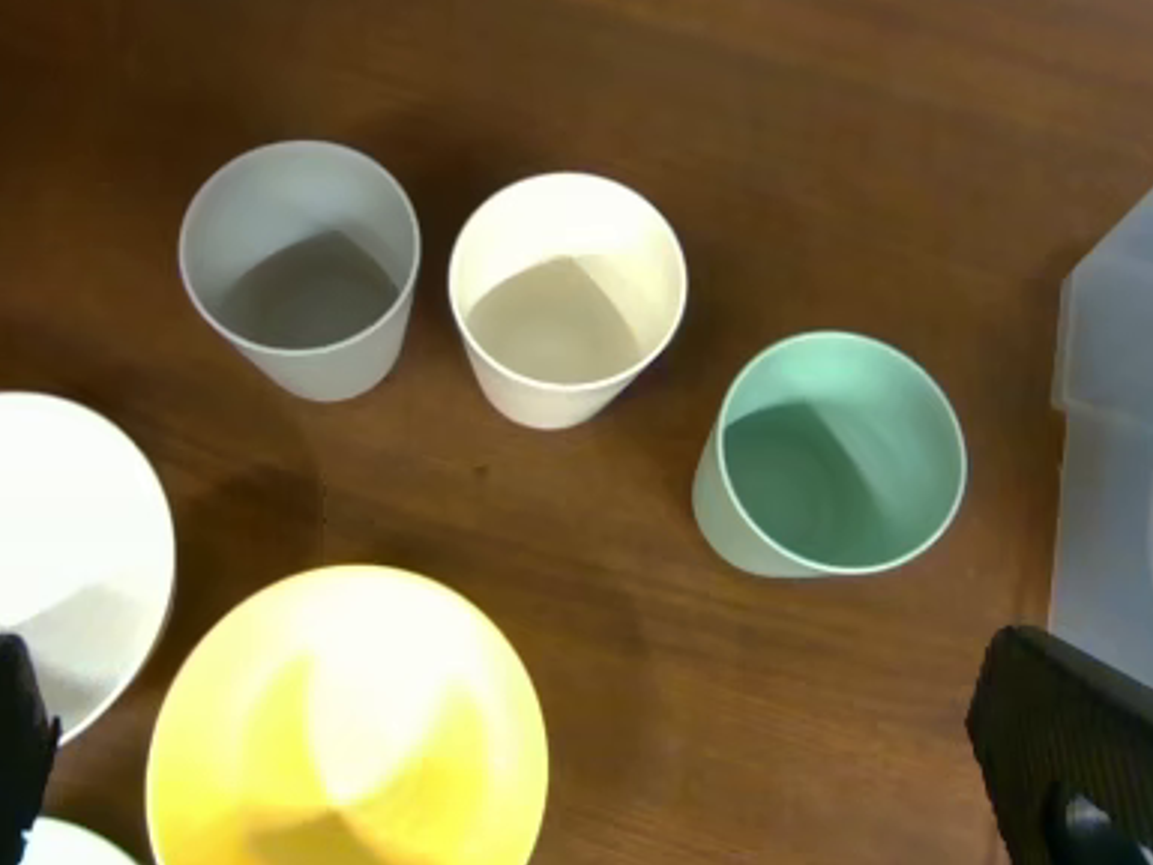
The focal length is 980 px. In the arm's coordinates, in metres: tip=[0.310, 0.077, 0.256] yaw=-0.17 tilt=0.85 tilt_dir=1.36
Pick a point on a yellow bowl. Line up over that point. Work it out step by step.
Yellow bowl: at (348, 737)
Spot straight below the gripper: (482, 727)
Offset right in the picture ≈ -0.046 m
Offset up in the picture ≈ -0.004 m
Picture right, in the arm's axes = (cos(yaw), sin(yaw)) = (cos(-0.17), sin(-0.17)) = (0.986, -0.169)
Picture up, in the arm's axes = (-sin(yaw), cos(yaw)) = (0.169, 0.986)
Move = offset right × picture right + offset up × picture up = -0.046 × (0.986, -0.169) + (-0.004) × (0.169, 0.986) = (-0.046, 0.004) m
New position = tip + move = (0.310, 0.077) + (-0.046, 0.004) = (0.264, 0.081) m
Distance to move = √((-0.046)² + 0.004²) = 0.046 m
Lined up before the move (within 0.02 m)? 0.046 ≥ 0.02, so no
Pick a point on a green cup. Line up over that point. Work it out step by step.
Green cup: at (828, 489)
Spot straight below the gripper: (482, 727)
Offset right in the picture ≈ 0.130 m
Offset up in the picture ≈ 0.086 m
Picture right, in the arm's axes = (cos(yaw), sin(yaw)) = (cos(-0.17), sin(-0.17)) = (0.986, -0.169)
Picture up, in the arm's axes = (-sin(yaw), cos(yaw)) = (0.169, 0.986)
Move = offset right × picture right + offset up × picture up = 0.130 × (0.986, -0.169) + 0.086 × (0.169, 0.986) = (0.143, 0.063) m
New position = tip + move = (0.310, 0.077) + (0.143, 0.063) = (0.453, 0.140) m
Distance to move = √(0.143² + 0.063²) = 0.156 m
Lined up before the move (within 0.02 m)? 0.156 ≥ 0.02, so no
